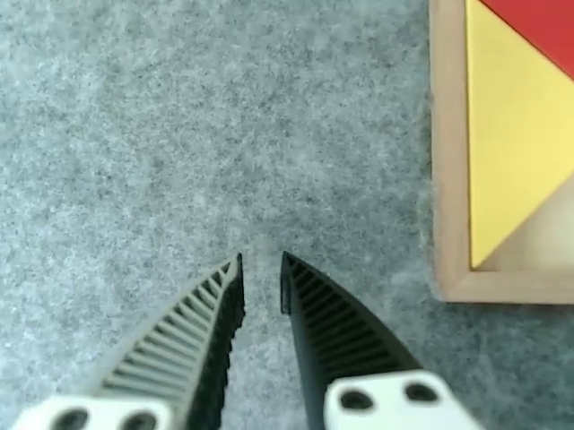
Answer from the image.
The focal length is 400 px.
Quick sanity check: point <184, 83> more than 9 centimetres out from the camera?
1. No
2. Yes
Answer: 2.
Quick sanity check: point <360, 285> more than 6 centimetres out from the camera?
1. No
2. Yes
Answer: 2.
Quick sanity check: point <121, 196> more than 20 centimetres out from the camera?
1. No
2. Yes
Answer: 1.
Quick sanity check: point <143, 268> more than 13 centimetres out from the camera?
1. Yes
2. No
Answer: 1.
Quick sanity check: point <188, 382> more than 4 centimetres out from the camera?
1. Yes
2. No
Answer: 1.
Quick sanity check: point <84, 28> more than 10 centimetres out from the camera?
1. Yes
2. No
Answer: 1.
